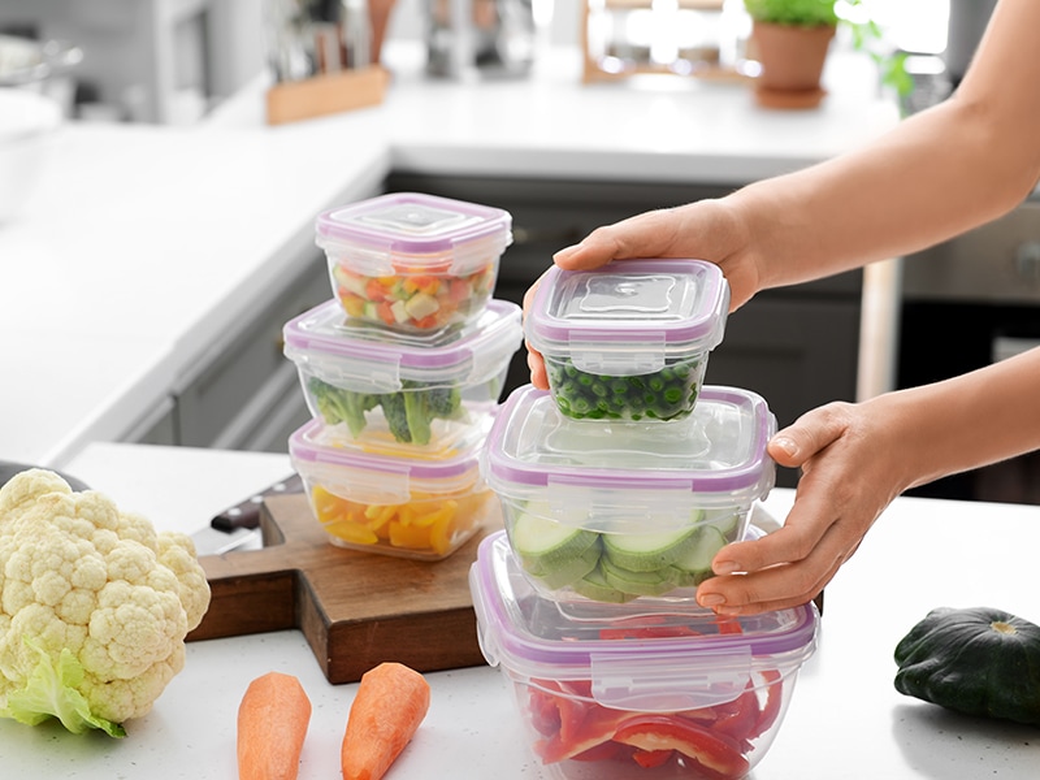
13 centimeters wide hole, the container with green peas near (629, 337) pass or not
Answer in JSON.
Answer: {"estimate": true}
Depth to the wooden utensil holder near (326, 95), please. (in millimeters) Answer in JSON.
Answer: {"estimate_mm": 2529}
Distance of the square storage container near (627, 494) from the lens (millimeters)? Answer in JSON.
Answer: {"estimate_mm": 1164}
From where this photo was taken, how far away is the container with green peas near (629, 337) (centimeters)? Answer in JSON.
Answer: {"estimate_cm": 117.2}
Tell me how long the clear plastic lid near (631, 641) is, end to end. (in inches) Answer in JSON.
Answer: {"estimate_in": 6.6}
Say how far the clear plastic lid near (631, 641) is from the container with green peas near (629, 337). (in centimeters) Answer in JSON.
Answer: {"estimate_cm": 15.7}
